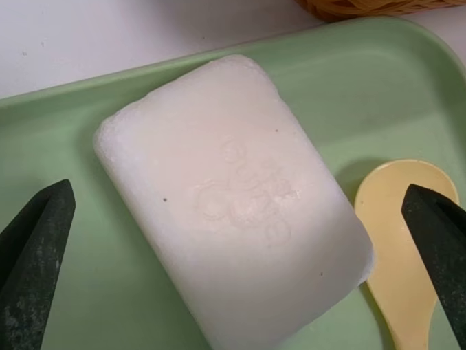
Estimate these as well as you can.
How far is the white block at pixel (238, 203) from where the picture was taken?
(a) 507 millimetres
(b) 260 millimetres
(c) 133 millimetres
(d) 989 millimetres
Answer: c
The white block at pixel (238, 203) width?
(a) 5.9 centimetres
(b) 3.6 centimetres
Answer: a
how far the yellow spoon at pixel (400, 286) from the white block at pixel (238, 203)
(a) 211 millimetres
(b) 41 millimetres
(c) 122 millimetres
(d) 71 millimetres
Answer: d
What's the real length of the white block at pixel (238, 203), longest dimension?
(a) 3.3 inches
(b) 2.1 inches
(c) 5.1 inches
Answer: a
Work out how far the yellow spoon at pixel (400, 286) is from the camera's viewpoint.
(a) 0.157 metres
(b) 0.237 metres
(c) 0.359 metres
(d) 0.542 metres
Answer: a
